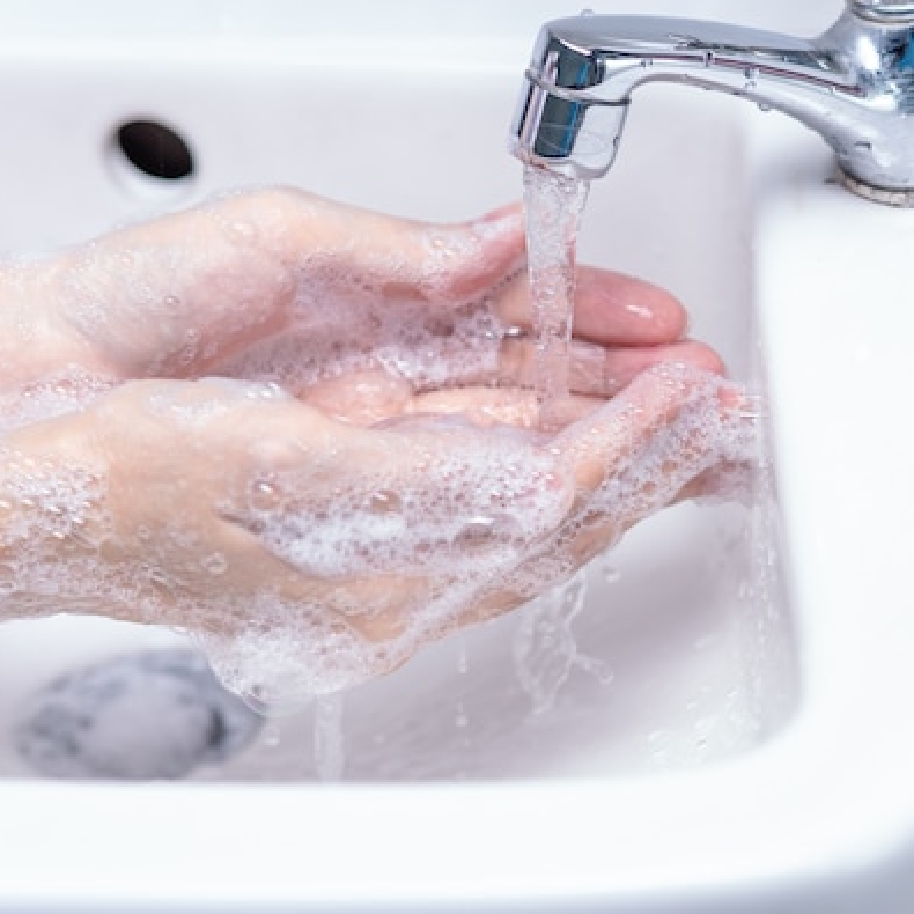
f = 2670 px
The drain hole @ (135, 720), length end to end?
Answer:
6.2cm
